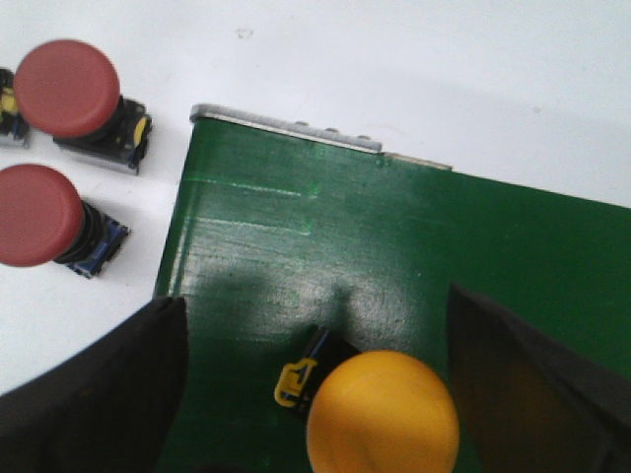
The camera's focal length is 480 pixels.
**Question:** Can you measure the surface at (195, 448) to the surface at (259, 333)?
**Answer:** About 4.7 centimetres

**Question:** Please tell me the depth of the surface at (290, 391) as seen from the camera.
**Answer:** About 18.0 centimetres

**Question:** What distance separates the surface at (375, 228) from the camera?
**Answer:** About 20.1 centimetres

**Question:** How far from the camera would you say the surface at (279, 277) is?
**Answer:** About 19.3 centimetres

**Question:** Can you tell how far the surface at (572, 369) is from the camera?
**Answer:** About 8.0 centimetres

**Question:** i need the depth for the surface at (259, 333)
**Answer:** About 18.9 centimetres

**Question:** In the actual world, the surface at (572, 369) is how far from the surface at (131, 291)?
**Answer:** About 21.8 centimetres

